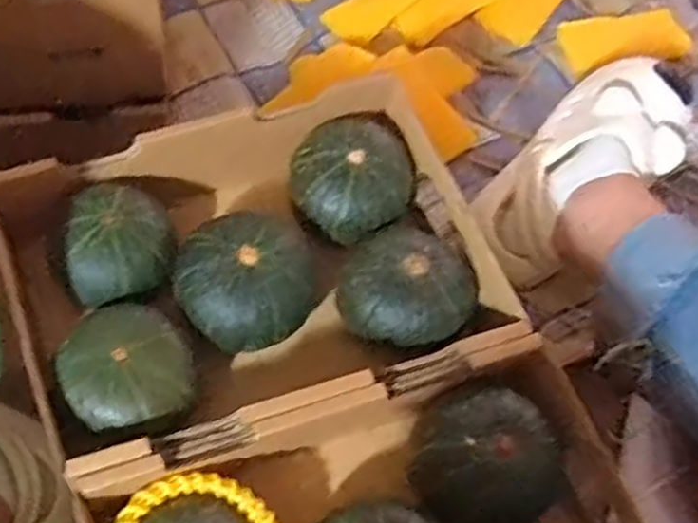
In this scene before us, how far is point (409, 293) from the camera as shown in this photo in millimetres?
501

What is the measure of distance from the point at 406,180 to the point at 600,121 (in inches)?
9.90

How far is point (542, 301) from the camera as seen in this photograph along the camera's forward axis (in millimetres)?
741

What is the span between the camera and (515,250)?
2.371 feet

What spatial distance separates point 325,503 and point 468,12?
2.011ft

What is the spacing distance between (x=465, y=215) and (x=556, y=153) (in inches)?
9.02

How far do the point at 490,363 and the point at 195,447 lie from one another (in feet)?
0.628

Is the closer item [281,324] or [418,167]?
[281,324]

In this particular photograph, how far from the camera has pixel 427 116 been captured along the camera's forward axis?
78.9 centimetres

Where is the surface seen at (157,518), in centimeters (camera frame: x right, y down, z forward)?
(-11.1, 14.9, 39.8)

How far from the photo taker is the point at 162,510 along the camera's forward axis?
403 mm

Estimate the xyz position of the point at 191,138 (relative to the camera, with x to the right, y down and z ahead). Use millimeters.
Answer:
(-117, -85, 541)

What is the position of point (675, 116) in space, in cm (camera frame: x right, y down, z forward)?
(27.9, -11.9, 75.2)

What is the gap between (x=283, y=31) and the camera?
0.871 m

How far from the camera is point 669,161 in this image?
73.2 cm

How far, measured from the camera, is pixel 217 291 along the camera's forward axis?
0.467 m

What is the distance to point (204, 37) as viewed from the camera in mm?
846

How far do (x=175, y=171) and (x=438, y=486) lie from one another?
0.290 m

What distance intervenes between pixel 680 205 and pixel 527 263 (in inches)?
7.76
